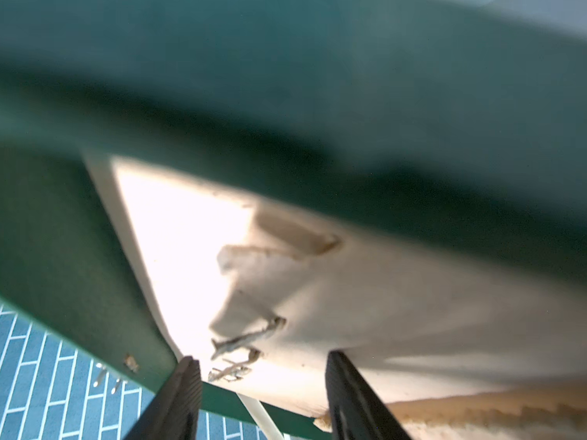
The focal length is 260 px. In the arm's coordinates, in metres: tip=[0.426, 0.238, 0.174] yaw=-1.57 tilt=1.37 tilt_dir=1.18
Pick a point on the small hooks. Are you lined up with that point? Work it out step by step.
Small hooks: pixel (246, 336)
Where the gripper would land if it went straight down: (300, 359)
Offset right in the picture ≈ -0.002 m
Offset up in the picture ≈ 0.009 m
Picture right, in the arm's axes = (cos(yaw), sin(yaw)) = (cos(-1.57), sin(-1.57)) = (0.001, -1.000)
Picture up, in the arm's axes = (-sin(yaw), cos(yaw)) = (1.000, 0.001)
Move = offset right × picture right + offset up × picture up = -0.002 × (0.001, -1.000) + 0.009 × (1.000, 0.001) = (0.009, 0.002) m
New position = tip + move = (0.426, 0.238) + (0.009, 0.002) = (0.435, 0.240) m
Distance to move = √(0.009² + 0.002²) = 0.009 m
Lined up (within 0.02 m)? 0.009 < 0.02, so yes
